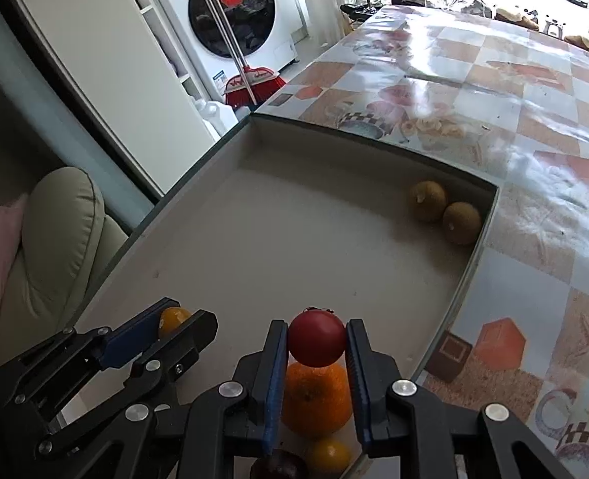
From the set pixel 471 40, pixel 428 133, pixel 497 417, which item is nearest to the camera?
pixel 497 417

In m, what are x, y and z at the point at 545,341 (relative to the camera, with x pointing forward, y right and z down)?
(0.128, 0.142, 0.057)

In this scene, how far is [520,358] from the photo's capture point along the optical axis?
5.09 inches

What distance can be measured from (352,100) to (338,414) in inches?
10.95

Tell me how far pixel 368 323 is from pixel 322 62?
0.337m

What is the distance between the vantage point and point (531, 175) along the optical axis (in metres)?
0.186

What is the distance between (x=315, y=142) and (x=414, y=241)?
4.20 inches

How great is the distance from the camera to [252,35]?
1.240m

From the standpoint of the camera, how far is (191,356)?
0.134m

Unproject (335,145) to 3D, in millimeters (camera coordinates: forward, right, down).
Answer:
(222, 30, -70)

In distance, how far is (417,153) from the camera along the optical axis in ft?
0.593

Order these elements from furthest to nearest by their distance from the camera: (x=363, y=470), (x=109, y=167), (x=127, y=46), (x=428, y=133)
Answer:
(x=109, y=167) → (x=127, y=46) → (x=428, y=133) → (x=363, y=470)

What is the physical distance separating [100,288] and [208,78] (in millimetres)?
1250

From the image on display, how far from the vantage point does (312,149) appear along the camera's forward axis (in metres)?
0.239

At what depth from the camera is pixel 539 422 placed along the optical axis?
105 mm

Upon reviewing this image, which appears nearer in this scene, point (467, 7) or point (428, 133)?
point (428, 133)

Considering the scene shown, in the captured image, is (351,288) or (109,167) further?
(109,167)

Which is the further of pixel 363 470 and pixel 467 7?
pixel 467 7

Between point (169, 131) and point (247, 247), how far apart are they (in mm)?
815

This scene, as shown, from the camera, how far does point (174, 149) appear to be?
91.3cm

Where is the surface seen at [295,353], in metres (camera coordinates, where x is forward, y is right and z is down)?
(0.113, 0.000, 0.043)

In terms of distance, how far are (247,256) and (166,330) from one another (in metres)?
0.082

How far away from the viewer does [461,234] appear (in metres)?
0.163
